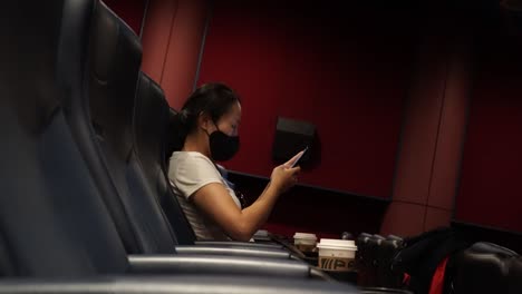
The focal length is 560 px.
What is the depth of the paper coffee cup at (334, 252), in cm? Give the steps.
Endpoints: (316, 247), (357, 247)
Physical span ≈ 11.3 cm
Apparent span = 357 - 316 = 41 px
Distance from the camera = focal length × physical span / apparent span = 560 × 11.3 / 41 = 154.3 cm
